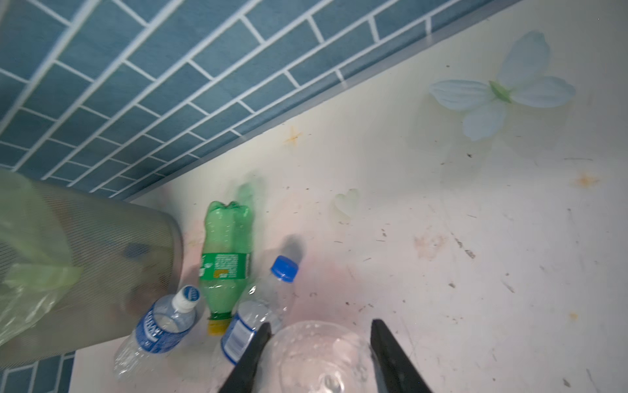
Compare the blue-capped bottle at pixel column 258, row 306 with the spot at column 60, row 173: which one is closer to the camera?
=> the blue-capped bottle at pixel column 258, row 306
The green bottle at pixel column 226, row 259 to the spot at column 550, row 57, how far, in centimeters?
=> 40.4 centimeters
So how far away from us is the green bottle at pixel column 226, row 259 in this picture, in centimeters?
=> 28.4 centimeters
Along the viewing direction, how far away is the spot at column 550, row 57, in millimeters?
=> 214 millimeters
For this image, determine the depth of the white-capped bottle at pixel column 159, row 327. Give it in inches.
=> 12.0 inches
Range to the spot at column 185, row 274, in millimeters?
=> 394 millimeters
